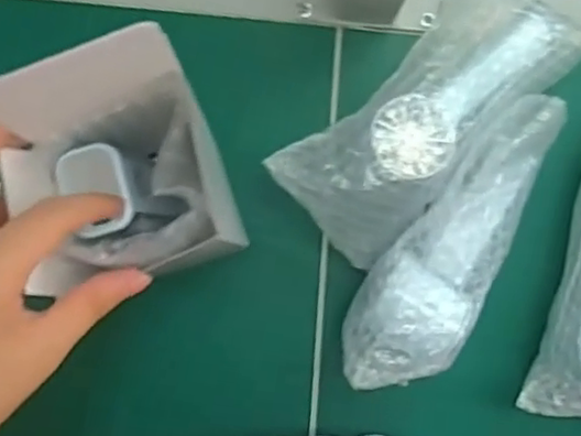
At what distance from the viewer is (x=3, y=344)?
0.28 meters

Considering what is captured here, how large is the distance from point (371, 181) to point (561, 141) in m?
0.17

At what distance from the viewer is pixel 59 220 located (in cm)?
29.6

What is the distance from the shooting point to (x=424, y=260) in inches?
16.99

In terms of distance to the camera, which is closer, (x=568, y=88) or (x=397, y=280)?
(x=397, y=280)

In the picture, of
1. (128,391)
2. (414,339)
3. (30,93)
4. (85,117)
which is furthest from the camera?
(128,391)

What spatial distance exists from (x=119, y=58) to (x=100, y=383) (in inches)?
11.23

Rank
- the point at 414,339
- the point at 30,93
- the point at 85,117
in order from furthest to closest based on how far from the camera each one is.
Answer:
the point at 414,339
the point at 85,117
the point at 30,93

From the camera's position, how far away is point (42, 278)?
1.019 feet

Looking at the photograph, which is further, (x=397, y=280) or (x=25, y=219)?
(x=397, y=280)

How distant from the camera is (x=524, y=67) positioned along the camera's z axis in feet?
1.42

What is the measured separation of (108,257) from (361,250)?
0.643 feet

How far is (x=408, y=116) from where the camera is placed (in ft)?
1.43

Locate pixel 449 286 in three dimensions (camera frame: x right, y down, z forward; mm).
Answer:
(95, 41, 429)

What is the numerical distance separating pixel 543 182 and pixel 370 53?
15.5cm

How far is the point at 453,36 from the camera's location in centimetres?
45.3

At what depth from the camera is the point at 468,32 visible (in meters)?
0.45

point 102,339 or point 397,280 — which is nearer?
point 397,280

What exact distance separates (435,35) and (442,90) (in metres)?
0.04

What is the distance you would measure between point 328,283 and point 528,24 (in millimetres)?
212

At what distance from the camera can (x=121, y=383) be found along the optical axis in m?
0.50

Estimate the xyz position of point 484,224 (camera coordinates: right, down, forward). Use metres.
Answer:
(0.118, 0.004, 0.435)

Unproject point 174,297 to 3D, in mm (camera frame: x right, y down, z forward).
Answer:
(-78, 54, 506)
